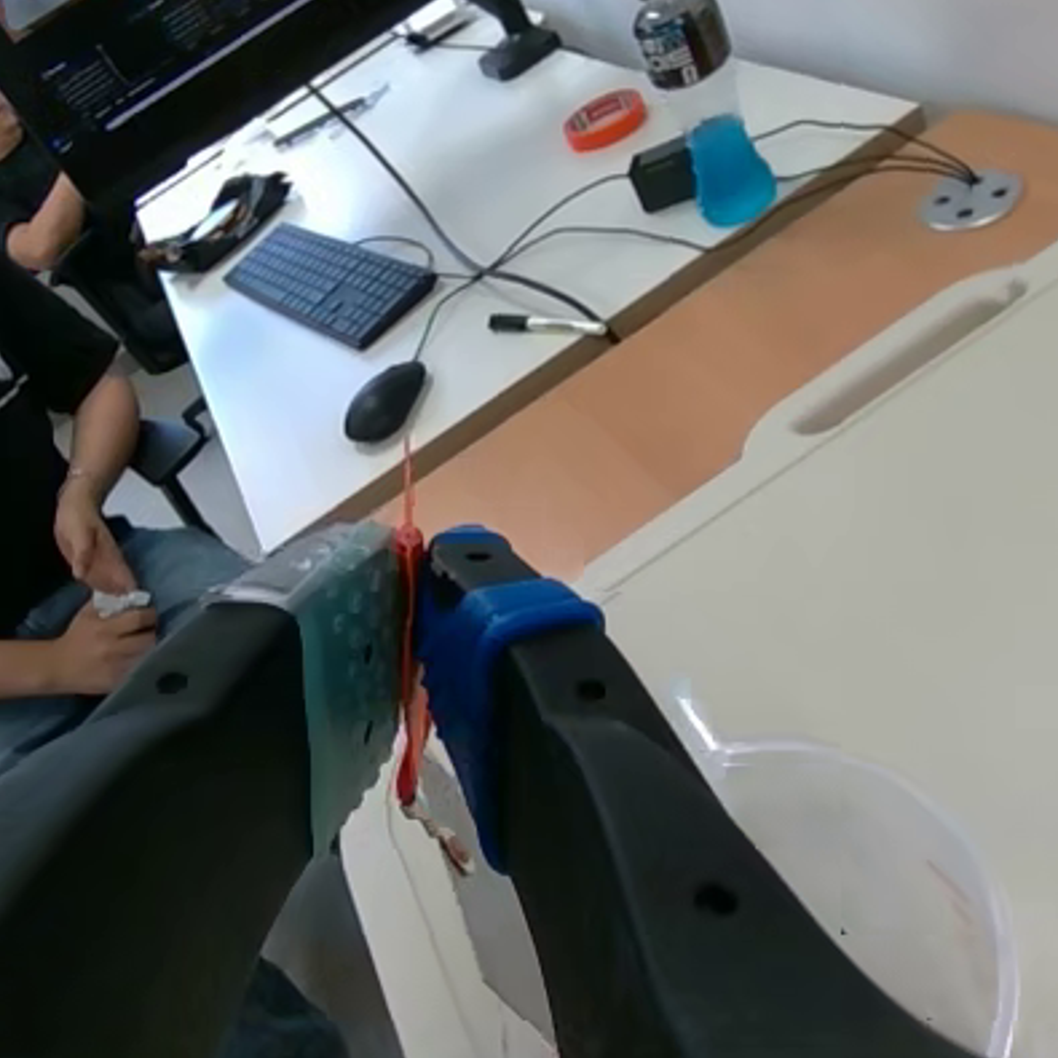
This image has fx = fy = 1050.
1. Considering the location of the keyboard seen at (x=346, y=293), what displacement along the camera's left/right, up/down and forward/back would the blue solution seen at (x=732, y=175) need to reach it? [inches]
left 14.5 inches, down 1.7 inches, forward 9.7 inches
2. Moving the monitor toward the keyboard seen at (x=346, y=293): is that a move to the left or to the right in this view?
right
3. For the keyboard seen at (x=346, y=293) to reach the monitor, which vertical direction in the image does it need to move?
up
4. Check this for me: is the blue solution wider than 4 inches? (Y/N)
N
